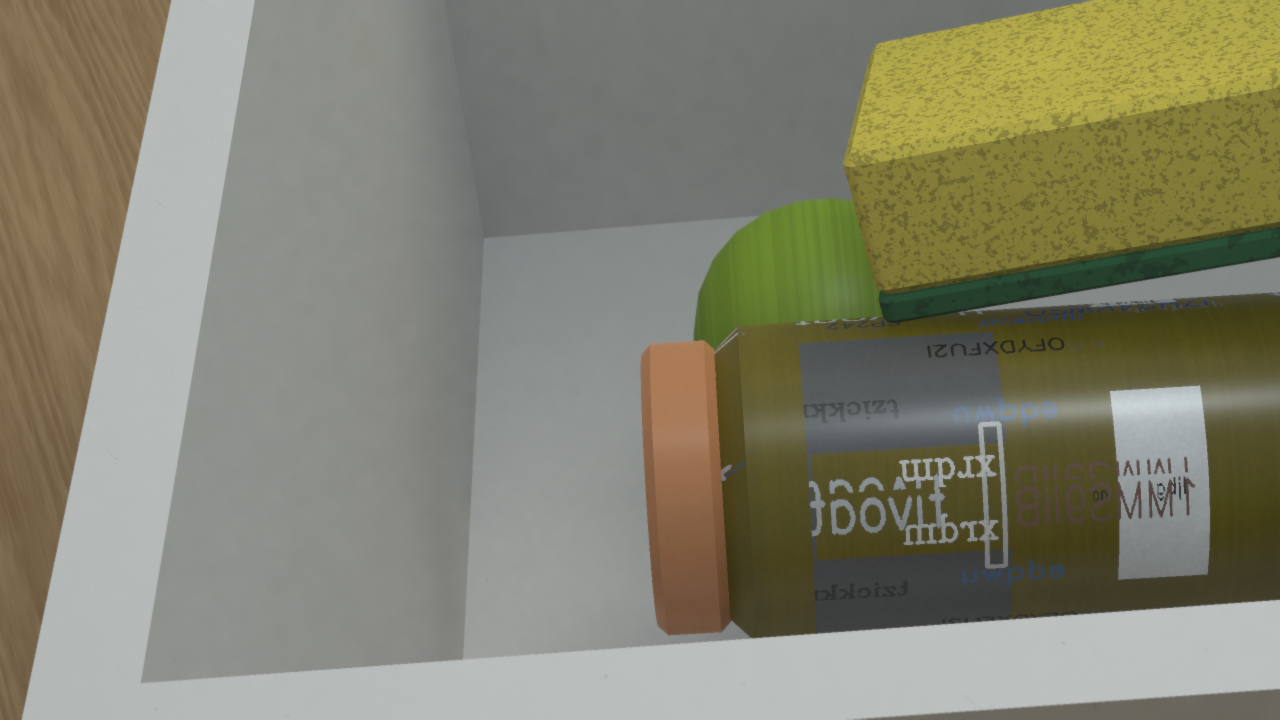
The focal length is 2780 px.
Depth of the jar at <965, 466> from the viewer? Roughly is fine. -> around 0.54 m
At what distance from the camera does point <851, 520> appear? Roughly is fine. -> around 0.54 m
which is deeper point <945, 63> or point <457, 114> -> point <457, 114>
Camera distance of point <1026, 21>? Roughly is fine. -> around 0.59 m
Point <624, 465> vs point <1182, 187>: is the first one nearer the camera? Return a boolean. -> false
